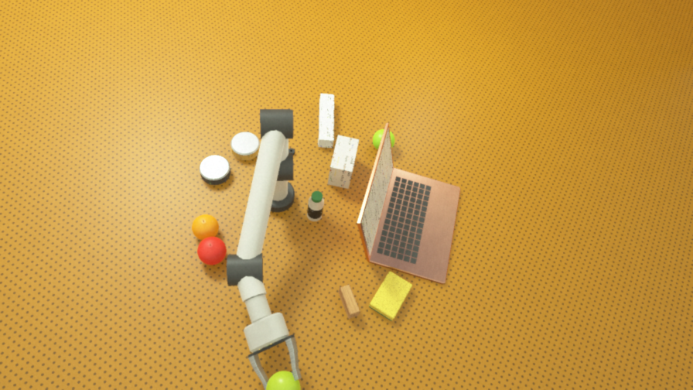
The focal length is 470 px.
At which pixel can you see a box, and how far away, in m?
(343, 162), 1.323 m

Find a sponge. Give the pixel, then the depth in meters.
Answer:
[390,295], 1.210 meters

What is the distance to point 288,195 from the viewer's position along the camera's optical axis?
1.313m

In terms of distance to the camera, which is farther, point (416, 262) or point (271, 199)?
point (416, 262)

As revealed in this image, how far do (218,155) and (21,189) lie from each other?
1.718ft

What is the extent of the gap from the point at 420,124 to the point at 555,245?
562 mm

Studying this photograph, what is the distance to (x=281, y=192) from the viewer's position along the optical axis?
1265 millimetres

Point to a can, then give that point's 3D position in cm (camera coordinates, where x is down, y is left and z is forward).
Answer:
(215, 169), at (-7.1, 37.1, 132.5)

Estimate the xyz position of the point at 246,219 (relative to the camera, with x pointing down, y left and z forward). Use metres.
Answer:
(0.057, 0.234, 1.093)

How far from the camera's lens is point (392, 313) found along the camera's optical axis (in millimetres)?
1187

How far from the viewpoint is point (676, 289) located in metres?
1.355

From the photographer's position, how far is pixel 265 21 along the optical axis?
5.609 ft

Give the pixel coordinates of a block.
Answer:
[349,301]

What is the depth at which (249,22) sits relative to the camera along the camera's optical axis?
169.7 centimetres

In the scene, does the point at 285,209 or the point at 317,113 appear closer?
the point at 285,209

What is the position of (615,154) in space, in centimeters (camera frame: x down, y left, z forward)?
(-13.8, -91.4, 159.1)

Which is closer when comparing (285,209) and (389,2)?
(285,209)

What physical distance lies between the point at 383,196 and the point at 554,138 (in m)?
0.687

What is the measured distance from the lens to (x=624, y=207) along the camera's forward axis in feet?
4.858

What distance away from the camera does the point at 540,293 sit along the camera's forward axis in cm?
129.4

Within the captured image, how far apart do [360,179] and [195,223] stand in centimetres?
49.3
